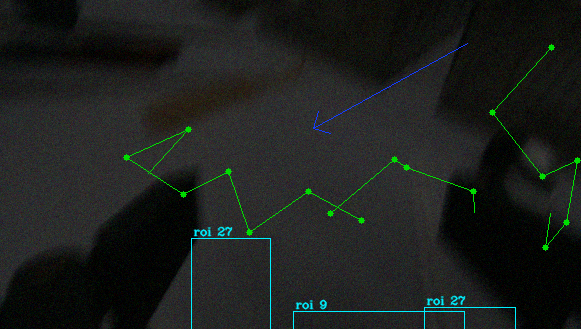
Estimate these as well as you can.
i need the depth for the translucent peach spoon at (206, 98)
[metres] That's 0.213 m.
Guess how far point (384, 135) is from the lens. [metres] 0.194 m or so.
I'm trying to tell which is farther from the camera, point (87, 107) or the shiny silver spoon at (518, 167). Point (87, 107) sits farther back.
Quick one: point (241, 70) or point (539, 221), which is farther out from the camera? Point (241, 70).
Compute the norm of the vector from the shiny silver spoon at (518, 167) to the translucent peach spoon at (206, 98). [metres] approx 0.195 m
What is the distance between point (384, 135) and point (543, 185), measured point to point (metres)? Around 0.086 m, point to point.
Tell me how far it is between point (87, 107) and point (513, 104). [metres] Close to 0.294 m.
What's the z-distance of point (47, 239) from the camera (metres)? Around 0.157 m.
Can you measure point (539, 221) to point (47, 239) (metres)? About 0.208 m, straight-line.
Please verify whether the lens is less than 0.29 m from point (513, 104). yes
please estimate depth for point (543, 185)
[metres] Maybe 0.151 m.
